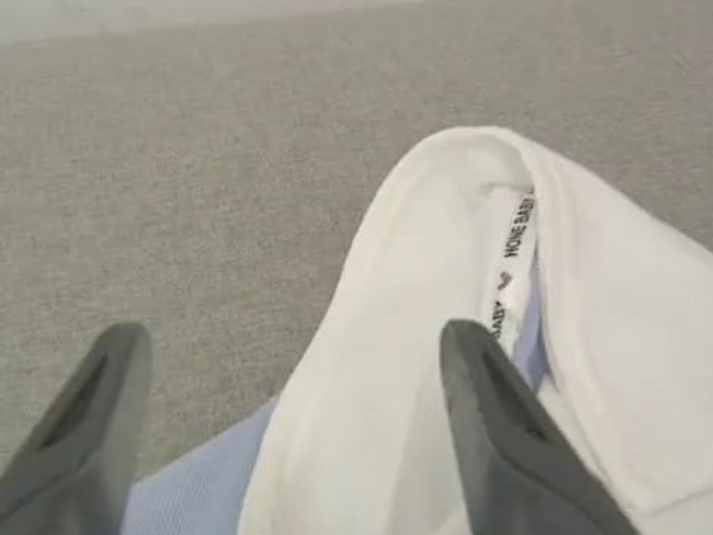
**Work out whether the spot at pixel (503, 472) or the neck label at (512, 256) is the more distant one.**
The neck label at (512, 256).

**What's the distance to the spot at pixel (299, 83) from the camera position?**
Around 13.1 in.

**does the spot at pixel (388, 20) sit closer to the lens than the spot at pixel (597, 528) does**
No.

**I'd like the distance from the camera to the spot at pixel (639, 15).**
Around 15.8 in.

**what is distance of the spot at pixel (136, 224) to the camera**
Around 10.3 in.

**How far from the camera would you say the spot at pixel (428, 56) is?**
Around 14.1 in.

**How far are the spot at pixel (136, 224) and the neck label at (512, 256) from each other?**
Around 5.3 in.

